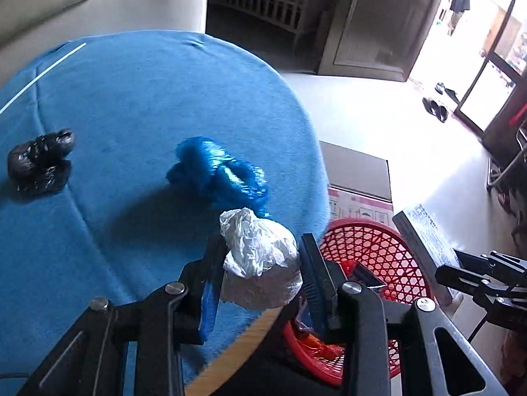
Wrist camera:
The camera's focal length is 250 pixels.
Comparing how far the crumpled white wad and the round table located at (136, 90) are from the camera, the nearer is the crumpled white wad.
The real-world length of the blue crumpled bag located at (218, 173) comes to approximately 10.8 centimeters.
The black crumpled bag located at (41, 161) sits 25.5 centimeters from the camera.
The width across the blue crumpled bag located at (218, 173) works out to 5.5 centimeters.
